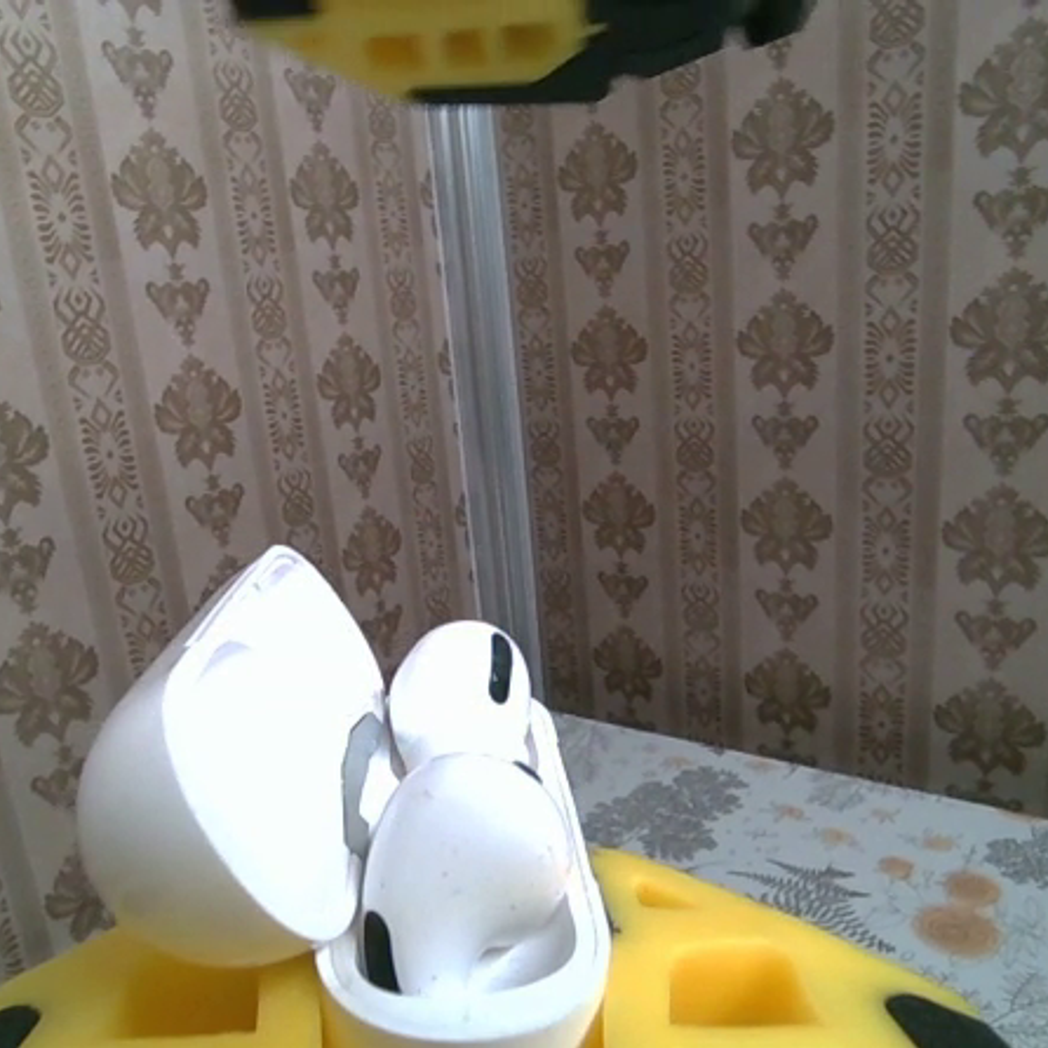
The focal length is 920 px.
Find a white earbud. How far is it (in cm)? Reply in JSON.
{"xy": [468, 858], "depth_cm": 6.0}
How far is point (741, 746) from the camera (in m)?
0.759
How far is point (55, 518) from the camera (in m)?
0.529
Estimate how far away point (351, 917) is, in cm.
6.3
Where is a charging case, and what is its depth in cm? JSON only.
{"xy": [238, 781], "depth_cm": 5.9}
